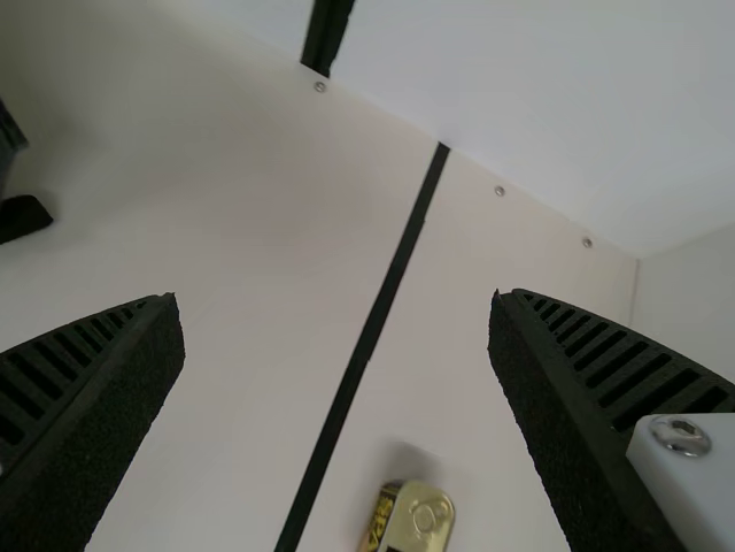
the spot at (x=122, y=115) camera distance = 0.447 m
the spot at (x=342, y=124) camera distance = 0.529 m
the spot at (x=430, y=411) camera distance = 0.451 m
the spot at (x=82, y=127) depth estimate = 0.430 m
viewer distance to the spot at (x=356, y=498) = 0.403 m
